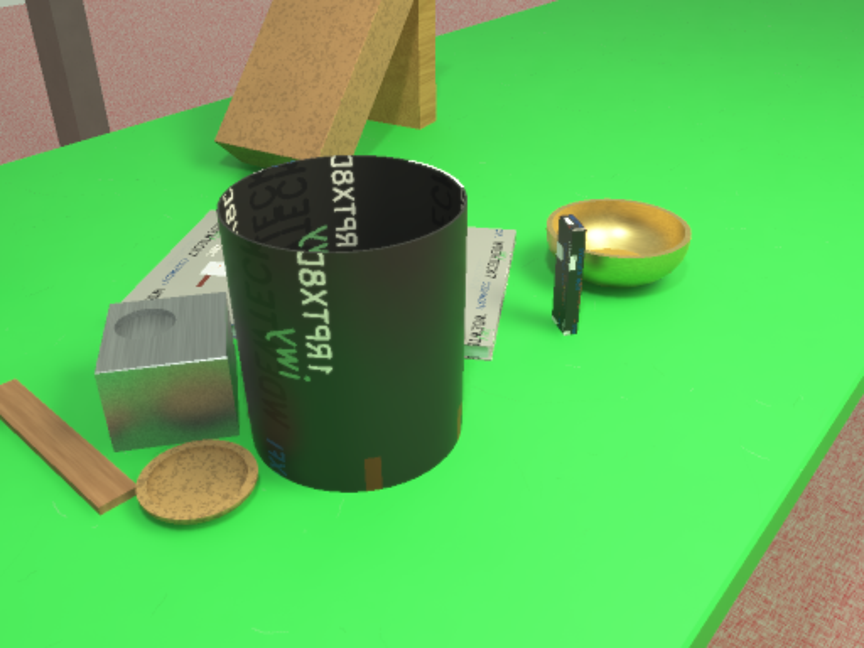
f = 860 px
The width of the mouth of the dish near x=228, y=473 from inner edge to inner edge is 4.6 centimeters.
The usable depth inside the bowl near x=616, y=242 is 2.9 centimeters.
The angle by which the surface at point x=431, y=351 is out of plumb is 1°.
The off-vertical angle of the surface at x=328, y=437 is 1°.
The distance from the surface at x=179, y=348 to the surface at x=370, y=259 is 13.3 centimeters.
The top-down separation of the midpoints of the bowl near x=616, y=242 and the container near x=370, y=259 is 22.8 centimeters.
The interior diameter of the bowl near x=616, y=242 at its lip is 8.6 centimeters.
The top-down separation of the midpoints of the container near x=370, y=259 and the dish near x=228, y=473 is 8.7 centimeters.
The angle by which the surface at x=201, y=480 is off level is 0°.
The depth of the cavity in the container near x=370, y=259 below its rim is 11.9 centimeters.
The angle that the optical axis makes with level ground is 31°.
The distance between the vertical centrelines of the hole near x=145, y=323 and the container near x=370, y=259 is 11.0 centimeters.
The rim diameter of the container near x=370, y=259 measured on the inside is 10.8 centimeters.
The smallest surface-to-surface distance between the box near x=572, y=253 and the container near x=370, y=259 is 8.8 centimeters.
